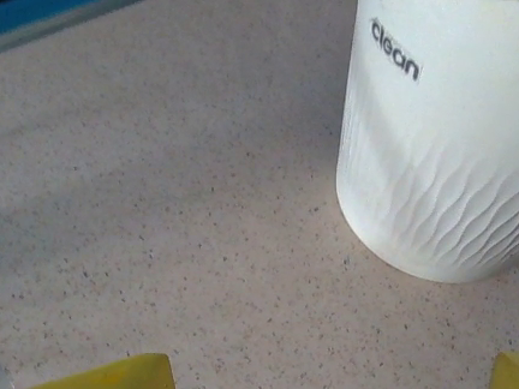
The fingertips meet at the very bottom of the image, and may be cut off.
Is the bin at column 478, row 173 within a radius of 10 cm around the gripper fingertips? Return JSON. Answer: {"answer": false}
